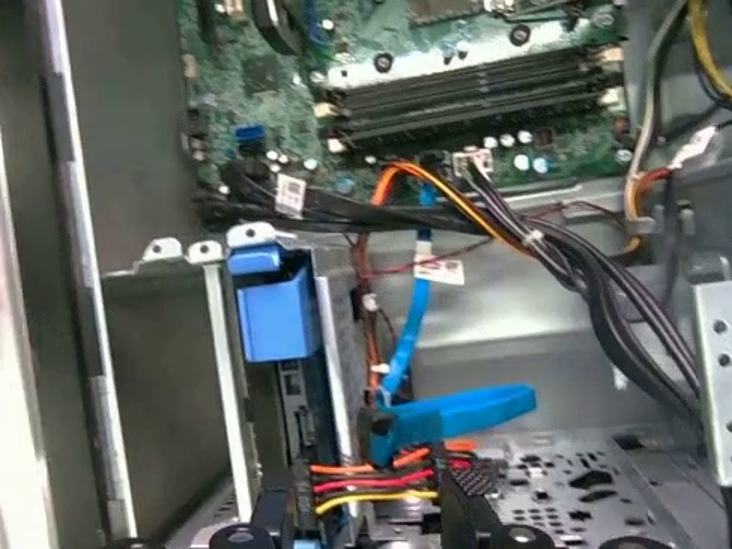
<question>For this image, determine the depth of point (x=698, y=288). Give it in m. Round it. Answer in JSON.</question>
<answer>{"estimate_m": 0.18}</answer>
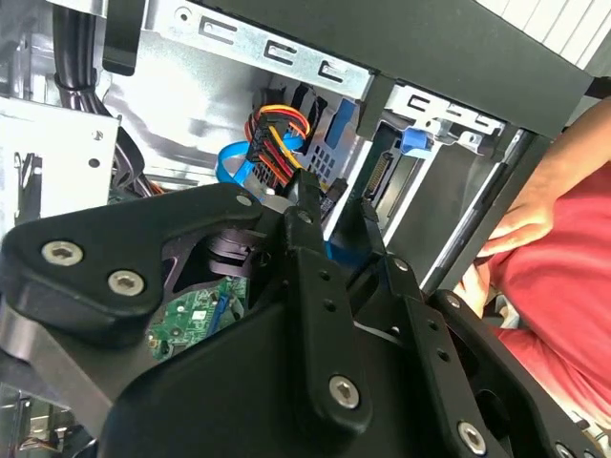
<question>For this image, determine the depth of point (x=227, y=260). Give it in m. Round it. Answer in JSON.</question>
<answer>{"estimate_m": 0.11}</answer>
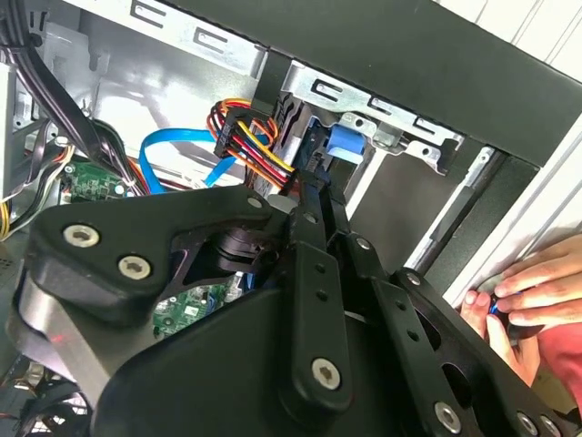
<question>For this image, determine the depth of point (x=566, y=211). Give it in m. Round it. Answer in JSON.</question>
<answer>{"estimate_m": 0.39}</answer>
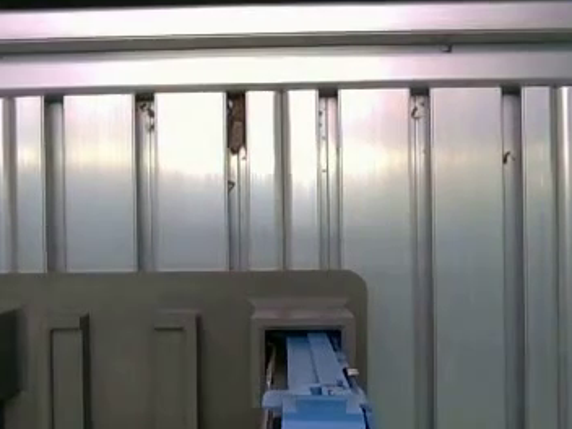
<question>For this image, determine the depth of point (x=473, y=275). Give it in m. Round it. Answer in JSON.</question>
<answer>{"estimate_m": 0.28}</answer>
